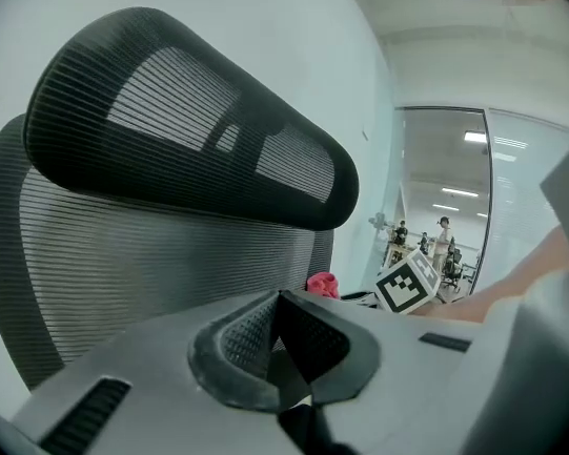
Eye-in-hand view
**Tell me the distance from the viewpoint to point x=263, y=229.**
about 220 mm

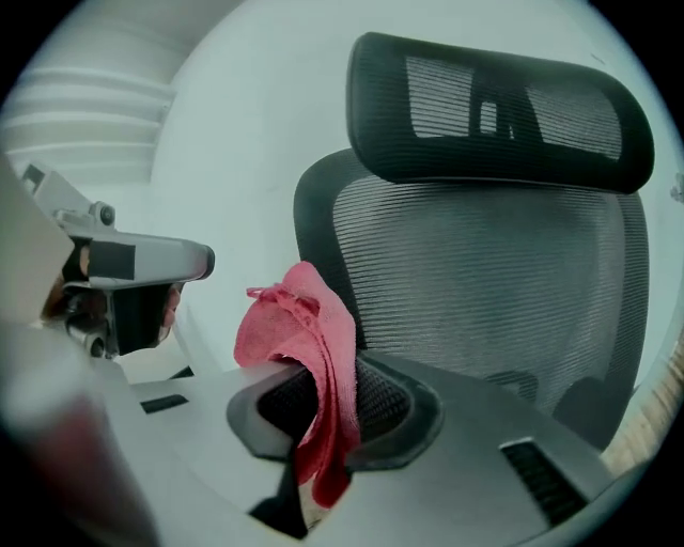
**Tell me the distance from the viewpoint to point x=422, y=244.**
about 137 mm

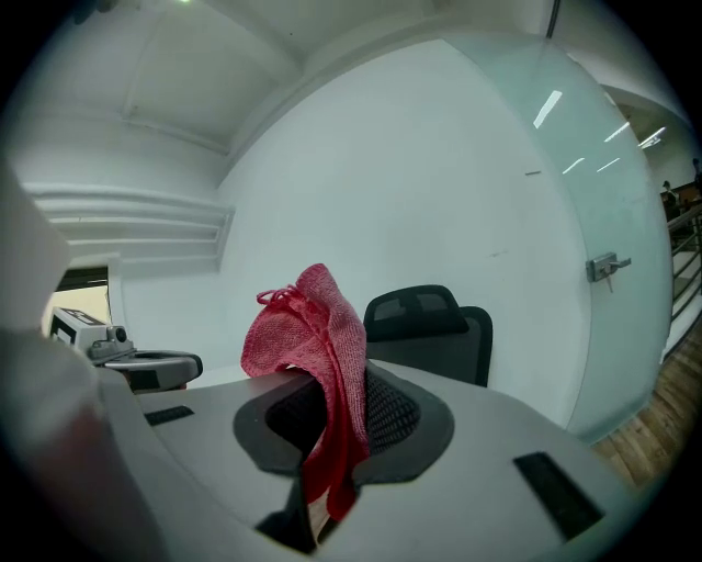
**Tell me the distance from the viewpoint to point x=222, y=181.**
about 1382 mm

